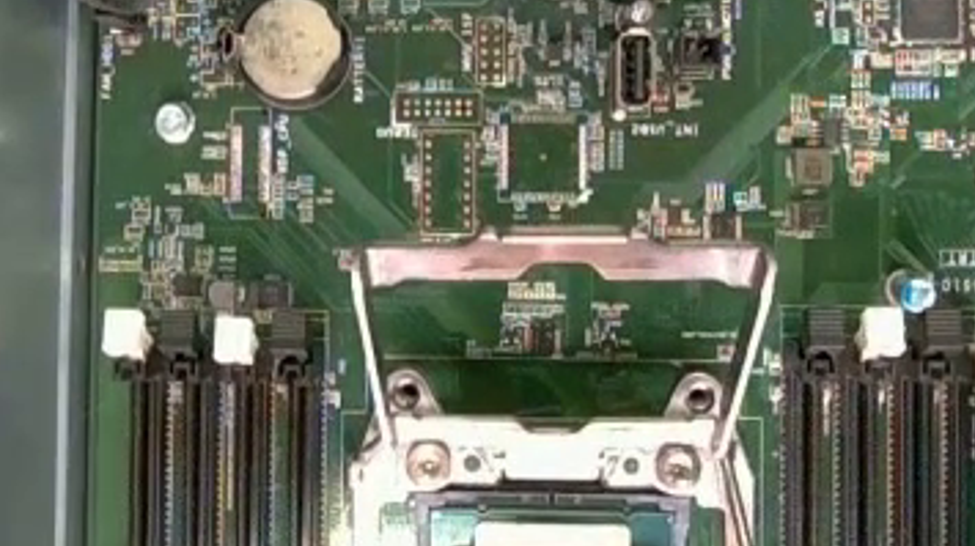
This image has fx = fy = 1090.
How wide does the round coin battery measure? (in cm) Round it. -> 2
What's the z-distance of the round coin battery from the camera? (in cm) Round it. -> 21
